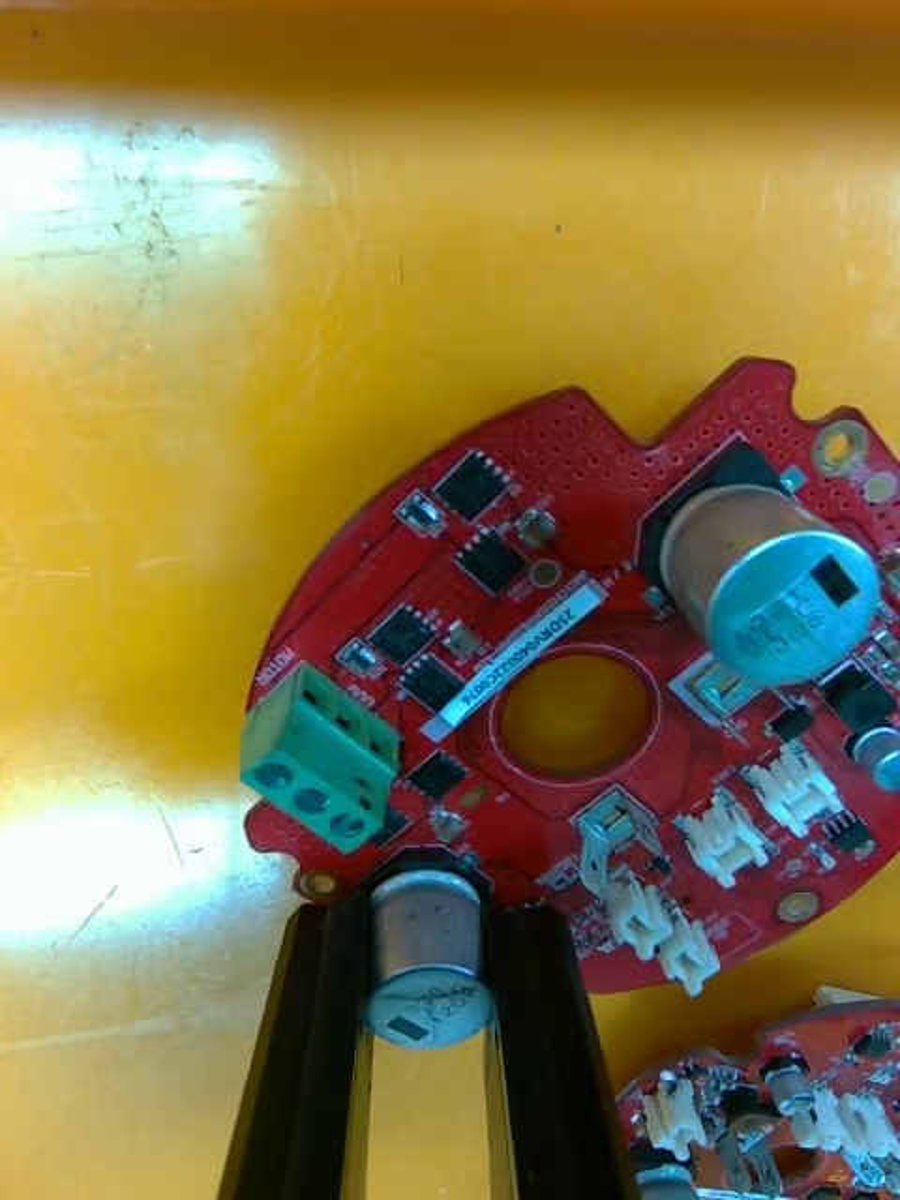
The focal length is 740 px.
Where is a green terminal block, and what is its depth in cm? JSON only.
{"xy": [308, 747], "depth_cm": 8.1}
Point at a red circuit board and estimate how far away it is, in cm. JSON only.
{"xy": [599, 494], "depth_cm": 8.6}
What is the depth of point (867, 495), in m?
0.089
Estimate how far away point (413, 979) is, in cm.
8.9
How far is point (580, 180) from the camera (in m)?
0.081
